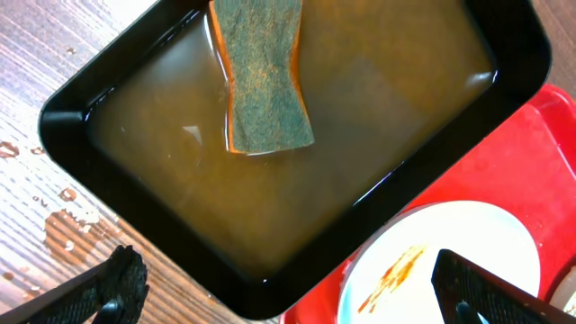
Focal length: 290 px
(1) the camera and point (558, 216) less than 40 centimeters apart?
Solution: yes
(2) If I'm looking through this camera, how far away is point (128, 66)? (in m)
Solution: ~0.175 meters
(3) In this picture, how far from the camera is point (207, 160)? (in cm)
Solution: ~20.2 centimeters
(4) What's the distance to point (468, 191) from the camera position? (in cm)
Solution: ~24.5 centimeters
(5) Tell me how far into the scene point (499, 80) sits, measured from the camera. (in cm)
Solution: ~21.6 centimeters
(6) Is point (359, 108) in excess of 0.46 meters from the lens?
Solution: no
